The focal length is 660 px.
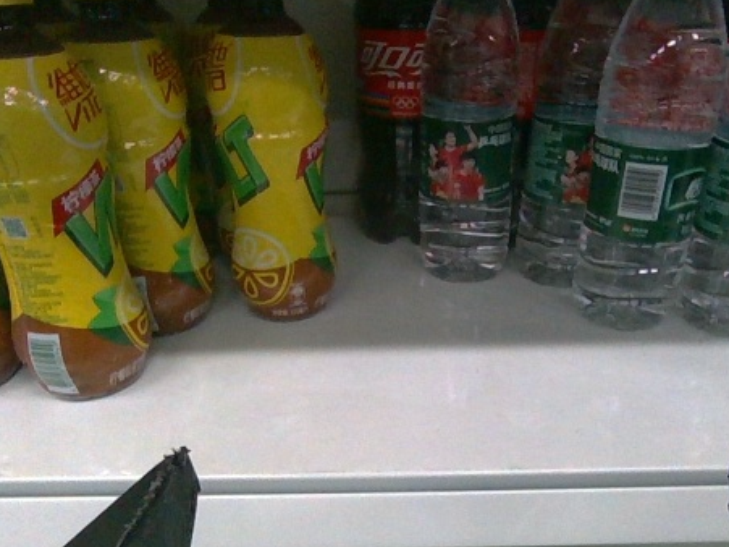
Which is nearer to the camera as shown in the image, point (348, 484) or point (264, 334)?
point (348, 484)

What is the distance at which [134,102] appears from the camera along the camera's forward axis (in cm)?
34.4

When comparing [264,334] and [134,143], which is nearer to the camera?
[134,143]

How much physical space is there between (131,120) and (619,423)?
0.967ft

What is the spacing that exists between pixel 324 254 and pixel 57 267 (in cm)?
15.4

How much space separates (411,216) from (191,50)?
0.661 feet

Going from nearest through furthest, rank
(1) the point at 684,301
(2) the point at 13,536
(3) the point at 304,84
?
(2) the point at 13,536 < (3) the point at 304,84 < (1) the point at 684,301

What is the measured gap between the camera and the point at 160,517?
0.08m

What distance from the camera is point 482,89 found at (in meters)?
0.41

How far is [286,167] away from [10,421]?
19.7 cm

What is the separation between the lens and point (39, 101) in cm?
28.3

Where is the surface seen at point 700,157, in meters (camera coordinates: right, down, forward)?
(0.184, -0.063, 0.350)

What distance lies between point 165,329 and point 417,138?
8.59 inches

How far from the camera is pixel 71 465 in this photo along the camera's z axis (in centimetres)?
30.4

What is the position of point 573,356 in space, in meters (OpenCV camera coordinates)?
(0.124, 0.050, 0.376)

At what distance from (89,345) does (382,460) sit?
6.23 inches

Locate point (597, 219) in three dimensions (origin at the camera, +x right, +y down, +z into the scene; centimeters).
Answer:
(13.8, -3.2, 38.2)

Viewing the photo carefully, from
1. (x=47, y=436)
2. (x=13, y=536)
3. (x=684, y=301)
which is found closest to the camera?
(x=13, y=536)

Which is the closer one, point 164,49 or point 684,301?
point 164,49

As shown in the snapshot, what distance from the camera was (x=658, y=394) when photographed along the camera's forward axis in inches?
13.44

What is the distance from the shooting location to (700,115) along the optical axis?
1.126 ft

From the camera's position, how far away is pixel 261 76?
349mm

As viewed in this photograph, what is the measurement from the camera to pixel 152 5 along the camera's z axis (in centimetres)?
41.2
